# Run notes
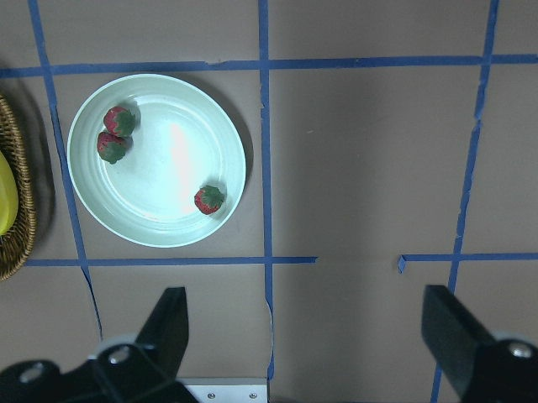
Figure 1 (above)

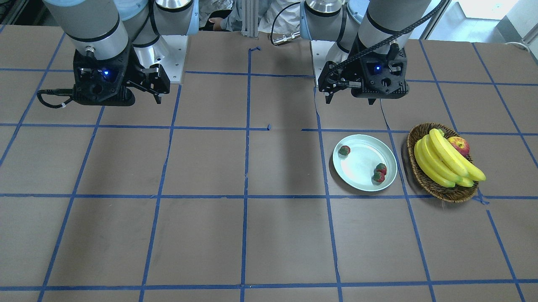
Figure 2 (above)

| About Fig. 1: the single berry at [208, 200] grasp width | 0.031 metres |
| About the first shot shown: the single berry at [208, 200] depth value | 0.439 metres |
